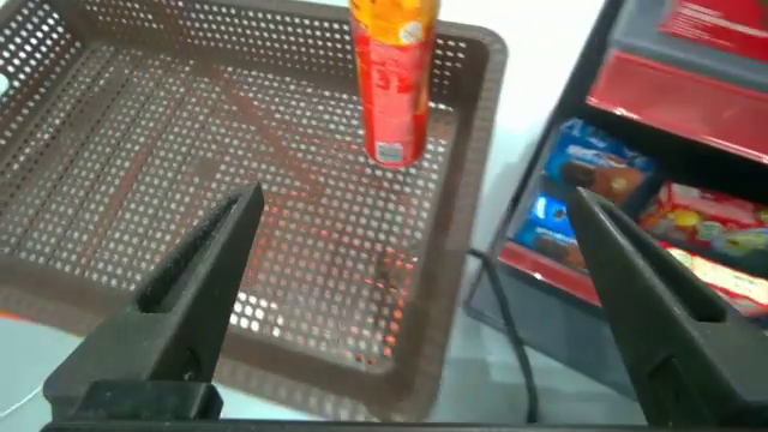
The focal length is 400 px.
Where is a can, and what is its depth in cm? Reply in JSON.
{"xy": [393, 23], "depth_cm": 23.6}
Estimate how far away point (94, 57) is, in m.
0.48
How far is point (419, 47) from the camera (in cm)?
25.3
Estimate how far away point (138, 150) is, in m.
0.42
